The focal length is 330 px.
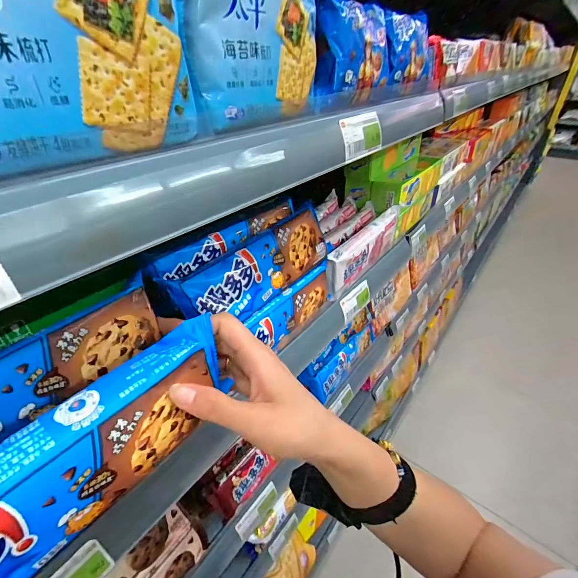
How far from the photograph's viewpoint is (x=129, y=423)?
18.9 centimetres

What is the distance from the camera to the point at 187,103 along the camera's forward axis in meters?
0.20

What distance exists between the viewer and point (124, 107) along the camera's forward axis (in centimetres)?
16.9

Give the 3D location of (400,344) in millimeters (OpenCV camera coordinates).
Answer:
(334, 168, 979)

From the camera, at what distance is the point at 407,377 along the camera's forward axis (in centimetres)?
112.1

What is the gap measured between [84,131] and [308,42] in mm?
200

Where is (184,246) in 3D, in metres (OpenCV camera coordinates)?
(-0.108, -0.044, 0.338)

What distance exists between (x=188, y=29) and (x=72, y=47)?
0.08 m

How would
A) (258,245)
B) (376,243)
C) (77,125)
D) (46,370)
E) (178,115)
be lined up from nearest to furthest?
1. (77,125)
2. (178,115)
3. (46,370)
4. (258,245)
5. (376,243)

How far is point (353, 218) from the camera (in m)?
0.57

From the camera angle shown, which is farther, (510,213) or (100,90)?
(510,213)

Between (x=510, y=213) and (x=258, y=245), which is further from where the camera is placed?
(x=510, y=213)

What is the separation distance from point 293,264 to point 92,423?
0.845ft

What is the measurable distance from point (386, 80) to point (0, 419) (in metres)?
0.45

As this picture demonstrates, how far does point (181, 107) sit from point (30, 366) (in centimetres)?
19.2

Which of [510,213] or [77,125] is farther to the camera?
[510,213]

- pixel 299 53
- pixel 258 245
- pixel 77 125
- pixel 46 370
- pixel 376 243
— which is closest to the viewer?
pixel 77 125

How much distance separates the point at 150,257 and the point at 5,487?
8.33 inches

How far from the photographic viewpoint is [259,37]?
22.4 centimetres

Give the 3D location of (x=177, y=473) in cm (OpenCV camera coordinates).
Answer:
(-10.4, 17.2, 30.3)

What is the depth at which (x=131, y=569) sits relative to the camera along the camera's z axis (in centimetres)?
36.2

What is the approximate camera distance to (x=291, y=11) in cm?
24.0

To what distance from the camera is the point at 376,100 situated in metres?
0.37
